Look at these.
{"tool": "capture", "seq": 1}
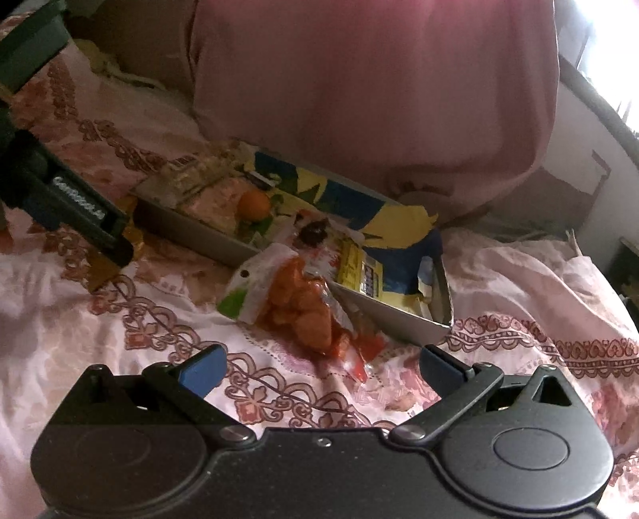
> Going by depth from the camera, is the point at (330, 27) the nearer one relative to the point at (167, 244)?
No
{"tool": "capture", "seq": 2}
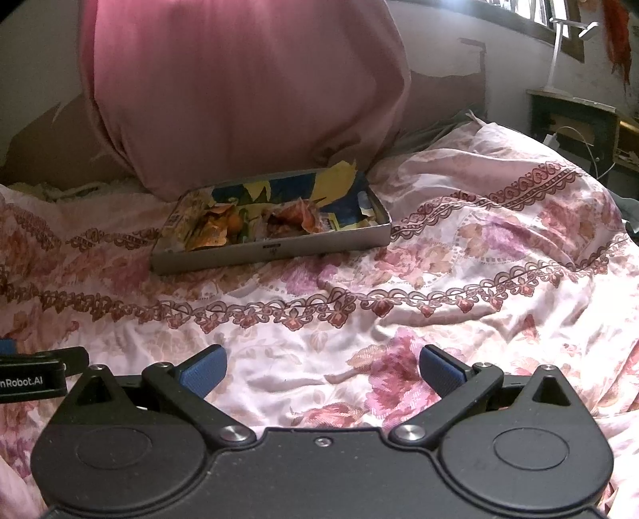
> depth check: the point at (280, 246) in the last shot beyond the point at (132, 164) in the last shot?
No
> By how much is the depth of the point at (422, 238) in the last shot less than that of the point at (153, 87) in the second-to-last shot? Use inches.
7.9
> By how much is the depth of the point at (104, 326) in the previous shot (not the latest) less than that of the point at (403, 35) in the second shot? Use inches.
18.2
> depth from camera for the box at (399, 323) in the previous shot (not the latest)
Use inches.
10.6
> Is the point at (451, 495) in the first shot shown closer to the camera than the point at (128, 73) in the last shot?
Yes
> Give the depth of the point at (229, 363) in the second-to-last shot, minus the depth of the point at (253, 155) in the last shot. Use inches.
-21.2
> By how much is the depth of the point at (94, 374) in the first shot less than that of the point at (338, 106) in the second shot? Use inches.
22.5
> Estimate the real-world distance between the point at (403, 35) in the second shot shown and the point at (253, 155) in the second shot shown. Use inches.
22.7
